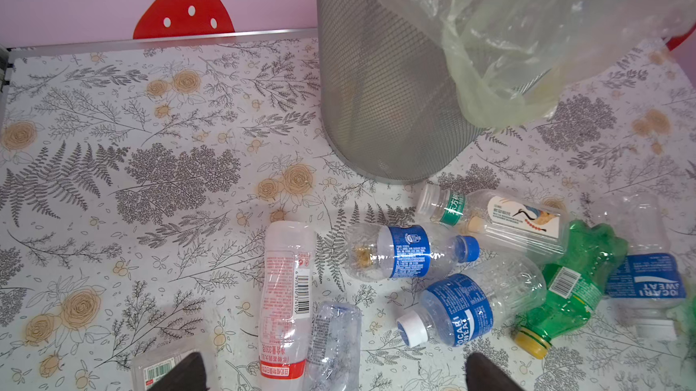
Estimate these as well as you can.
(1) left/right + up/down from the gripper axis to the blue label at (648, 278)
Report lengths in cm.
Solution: Right: 35.7 centimeters; down: 10.9 centimeters.
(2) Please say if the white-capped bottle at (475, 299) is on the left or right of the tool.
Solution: Right.
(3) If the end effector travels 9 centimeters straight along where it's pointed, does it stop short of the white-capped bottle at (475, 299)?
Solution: Yes.
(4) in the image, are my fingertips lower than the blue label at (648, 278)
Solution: Yes.
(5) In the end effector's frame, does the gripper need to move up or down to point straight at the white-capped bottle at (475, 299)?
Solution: Down.
